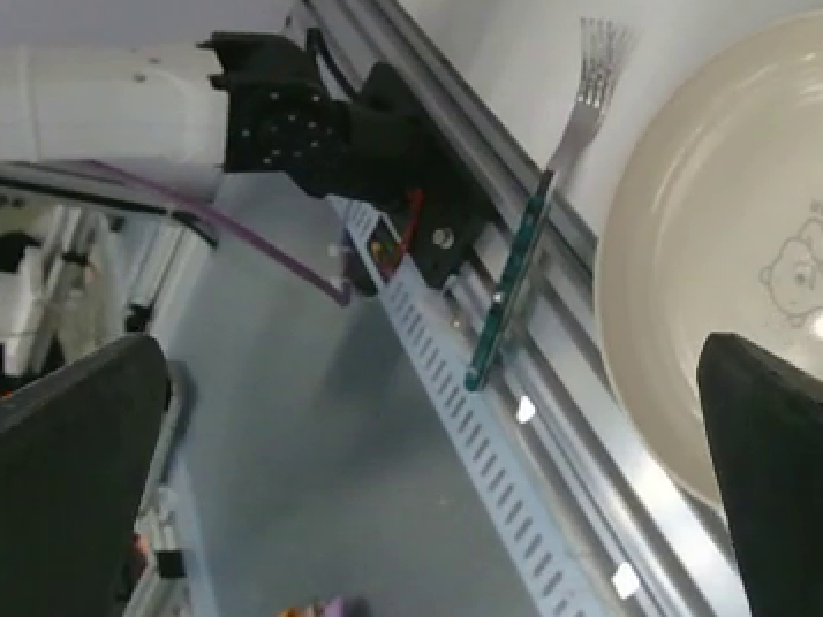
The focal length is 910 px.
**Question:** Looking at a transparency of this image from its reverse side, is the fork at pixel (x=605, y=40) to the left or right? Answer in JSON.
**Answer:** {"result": "left"}

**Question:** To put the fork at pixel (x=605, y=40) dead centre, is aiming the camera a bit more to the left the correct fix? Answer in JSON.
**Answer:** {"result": "no"}

